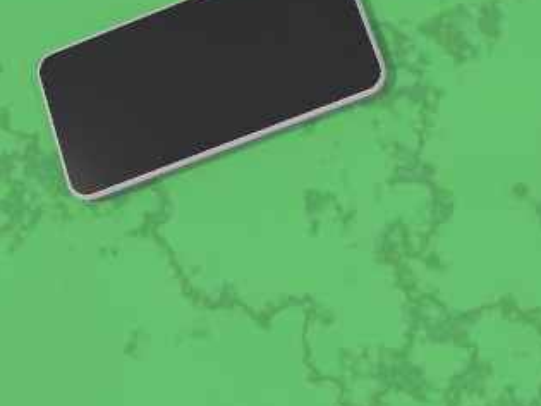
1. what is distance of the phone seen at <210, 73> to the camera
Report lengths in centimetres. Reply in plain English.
Looking through the camera, the phone seen at <210, 73> is about 36.3 centimeters away.
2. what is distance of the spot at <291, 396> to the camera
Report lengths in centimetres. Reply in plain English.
Looking through the camera, the spot at <291, 396> is about 35.2 centimeters away.
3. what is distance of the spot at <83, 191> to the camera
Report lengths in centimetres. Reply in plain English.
Looking through the camera, the spot at <83, 191> is about 37.0 centimeters away.
